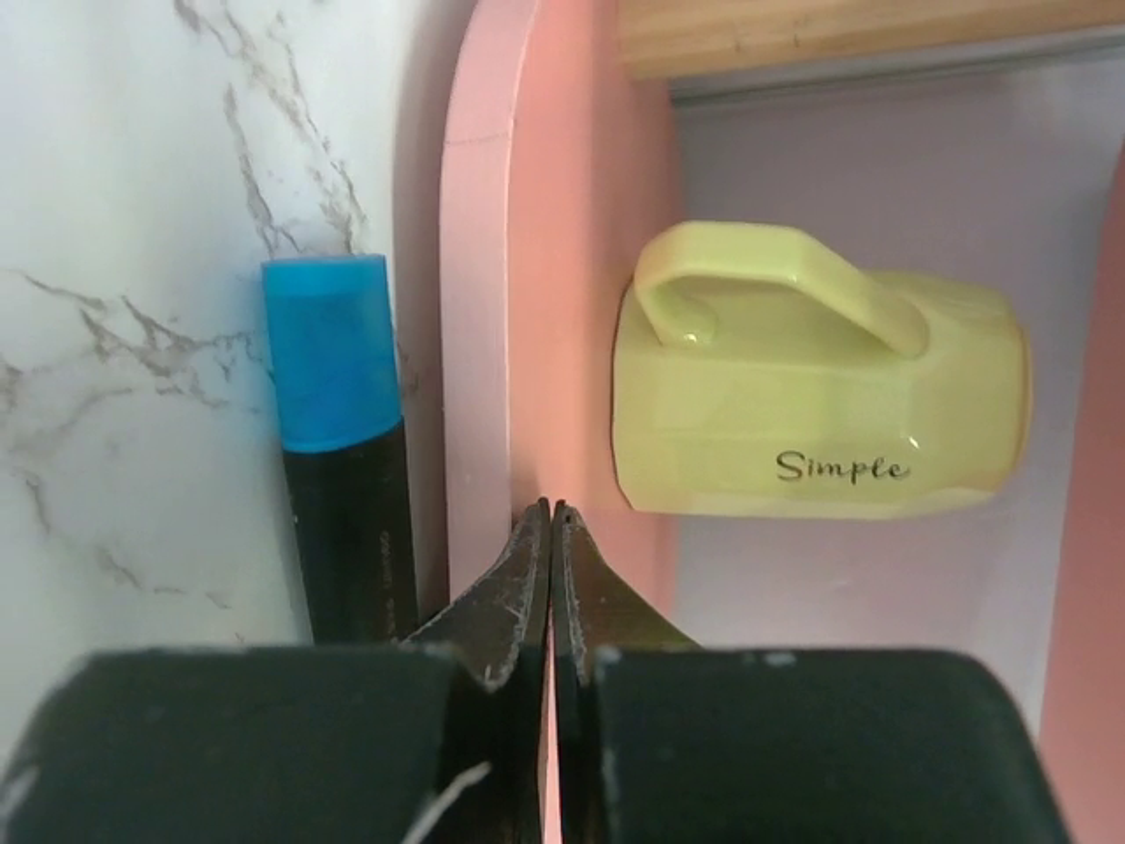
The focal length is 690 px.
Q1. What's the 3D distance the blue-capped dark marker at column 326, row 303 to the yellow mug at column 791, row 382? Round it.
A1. ~5 in

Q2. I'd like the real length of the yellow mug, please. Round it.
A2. ~4 in

